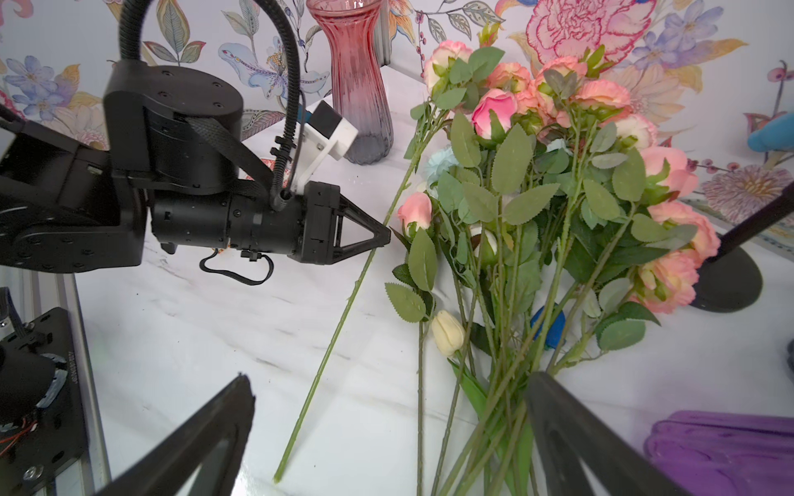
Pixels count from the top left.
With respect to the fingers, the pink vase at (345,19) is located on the left.
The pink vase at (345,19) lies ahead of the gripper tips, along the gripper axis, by 35.0 cm.
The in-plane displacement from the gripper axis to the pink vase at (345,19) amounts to 5.4 cm left and 15.9 cm up.
